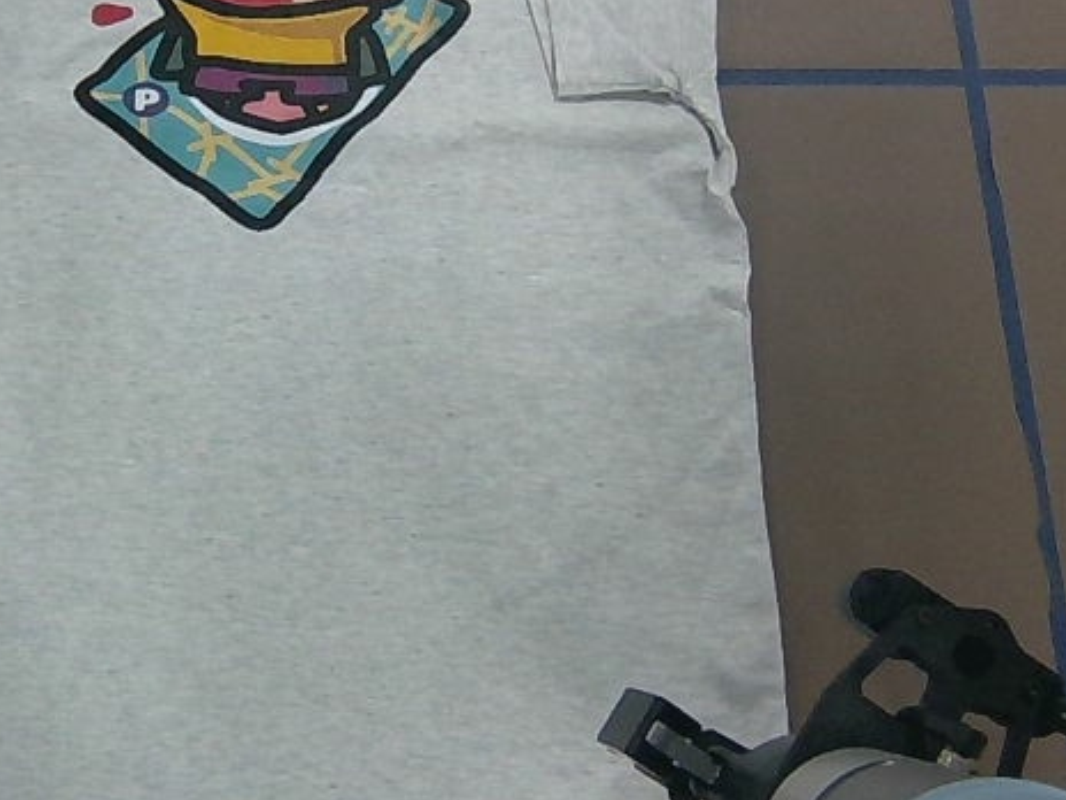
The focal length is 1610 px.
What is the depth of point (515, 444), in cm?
82.4
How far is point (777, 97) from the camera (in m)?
0.90
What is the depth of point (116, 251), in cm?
85.8
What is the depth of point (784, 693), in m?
0.78
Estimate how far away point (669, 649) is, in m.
0.79
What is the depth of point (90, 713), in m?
0.77
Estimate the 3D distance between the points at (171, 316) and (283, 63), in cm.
16.1
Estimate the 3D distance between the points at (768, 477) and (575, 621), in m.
0.13
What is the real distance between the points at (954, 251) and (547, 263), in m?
0.22
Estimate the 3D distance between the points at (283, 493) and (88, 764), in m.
0.16
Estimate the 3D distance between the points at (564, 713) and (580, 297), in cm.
21.5
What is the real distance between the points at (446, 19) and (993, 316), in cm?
33.6
